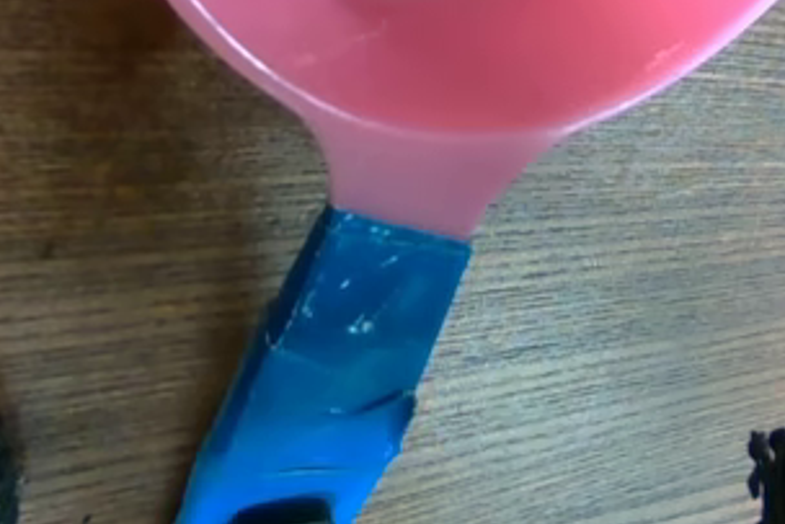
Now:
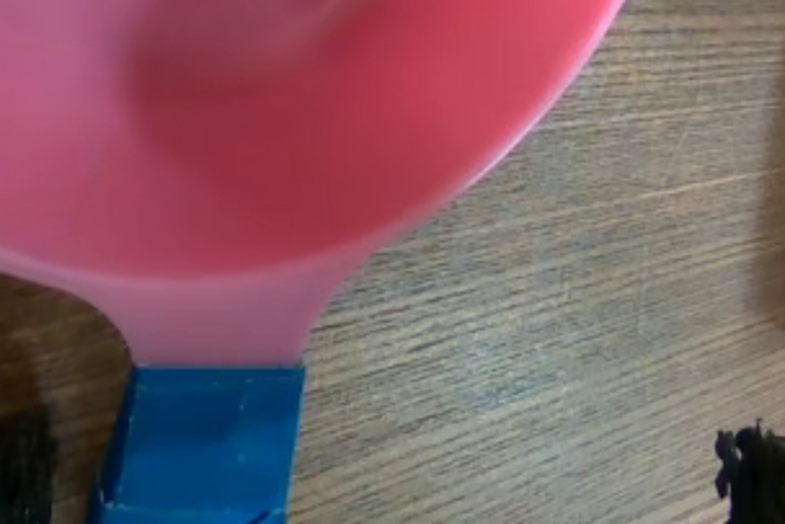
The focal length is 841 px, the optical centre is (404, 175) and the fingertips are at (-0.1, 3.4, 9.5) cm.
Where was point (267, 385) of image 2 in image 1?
[437, 256]
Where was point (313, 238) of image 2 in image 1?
[510, 113]
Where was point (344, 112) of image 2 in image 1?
[539, 3]
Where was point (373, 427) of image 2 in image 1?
[477, 347]
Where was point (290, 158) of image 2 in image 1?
[485, 38]
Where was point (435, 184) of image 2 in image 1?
[629, 80]
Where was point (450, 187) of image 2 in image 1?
[635, 92]
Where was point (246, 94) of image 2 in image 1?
out of view
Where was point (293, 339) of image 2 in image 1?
[470, 213]
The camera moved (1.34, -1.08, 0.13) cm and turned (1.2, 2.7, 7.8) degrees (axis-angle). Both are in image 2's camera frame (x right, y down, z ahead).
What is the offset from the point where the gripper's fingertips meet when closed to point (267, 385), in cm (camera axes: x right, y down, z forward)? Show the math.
Same point in image 1: (437, 256)
Lens distortion: small
Corrected for the turn = (437, 256) rotated by (-1.2, -2.7, -7.8) degrees = (409, 271)
Disparity in x = 409 - 267 = 142 px
Pixels from centre = 409 - 404 = 5 px
Depth = (focal length · move right - pixels from centre · move ahead) / disparity = (841 · 1.34 - 5 · 0.13) / 142 = (1126.94 - 0.65) / 142 = 1126.29 / 142 = 7.9 cm
Right of the camera = (x - centre x) · depth / focal length = (267 - 404) · 7.9 / 841 = -1.3 cm
Down from the camera = (y - centre y) · depth / focal length = (385 - 175) · 7.9 / 841 = 2.0 cm
From the fingertips = (right, down, depth) - fingertips = (-1.3, 2.0, 7.9) - (-0.1, 3.4, 9.5) = (-1.2, -1.4, -1.6) cm
Between the fingers? no
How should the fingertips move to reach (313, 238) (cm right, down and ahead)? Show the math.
Same point in image 1: (510, 113)
Lens distortion: small
Corrected for the turn = (510, 113) rotated by (-1.2, -2.7, -7.8) degrees = (462, 120)
Disparity in x = 462 - 313 = 149 px
Pixels from centre = 462 - 404 = 58 px
Depth = (focal length · move right - pixels from centre · move ahead) / disparity = (841 · 1.34 - 58 · 0.13) / 149 = (1126.94 - 7.54) / 149 = 1119.4 / 149 = 7.5 cm
Right of the camera = (x - centre x) · depth / focal length = (313 - 404) · 7.5 / 841 = -0.8 cm
Down from the camera = (y - centre y) · depth / focal length = (238 - 175) · 7.5 / 841 = 0.6 cm
From the fingertips = (right, down, depth) - fingertips = (-0.8, 0.6, 7.5) - (-0.1, 3.4, 9.5) = (-0.7, -2.8, -2.0) cm
Between the fingers? no
